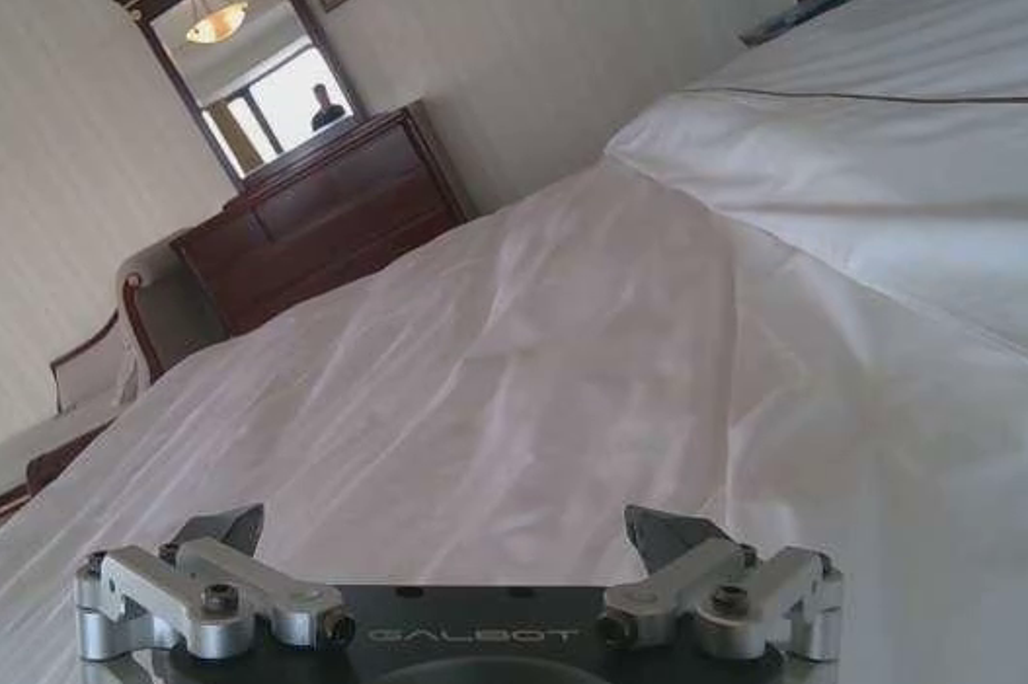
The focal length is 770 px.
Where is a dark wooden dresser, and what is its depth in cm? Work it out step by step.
Location: (338, 211)
Opposite edges: (198, 277), (446, 159)
Apparent size = √((446 − 198)² + (277 − 159)²) = 275 px
Physical size ≈ 116.0 cm
Distance = focal length × physical size ÷ apparent size = 770 × 116.0 ÷ 275 = 324.8 cm
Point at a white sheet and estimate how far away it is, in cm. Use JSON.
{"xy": [455, 418], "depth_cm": 70.8}
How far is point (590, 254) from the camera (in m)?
0.91
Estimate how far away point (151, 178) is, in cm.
361.1
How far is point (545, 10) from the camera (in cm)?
318.7
